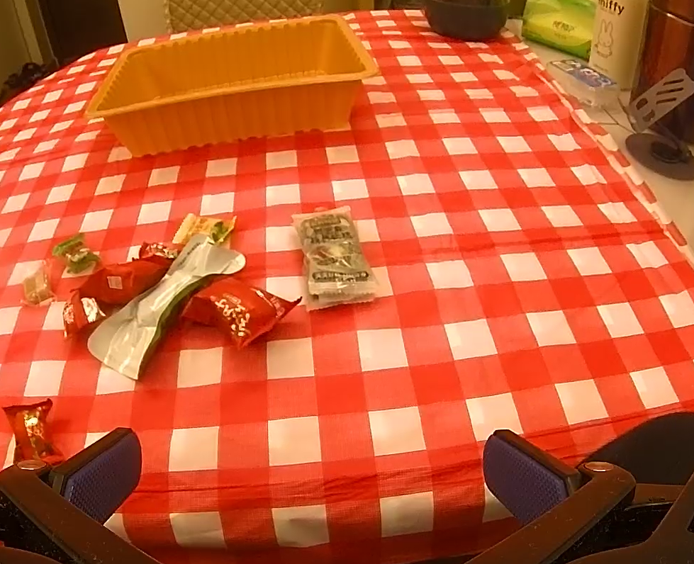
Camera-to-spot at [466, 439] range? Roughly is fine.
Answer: 0.27 metres
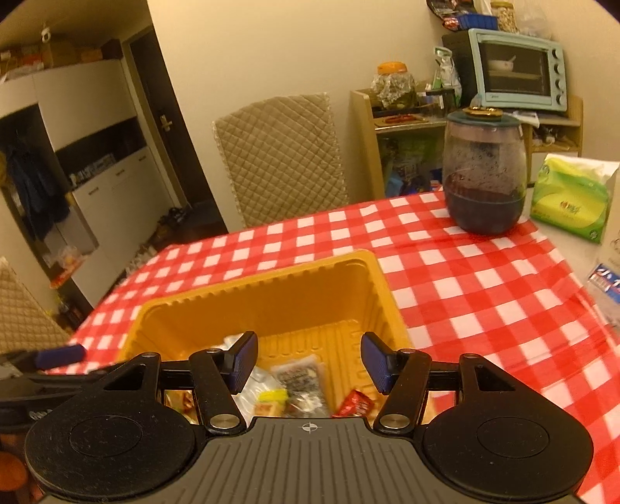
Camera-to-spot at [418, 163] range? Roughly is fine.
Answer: 1.15 metres
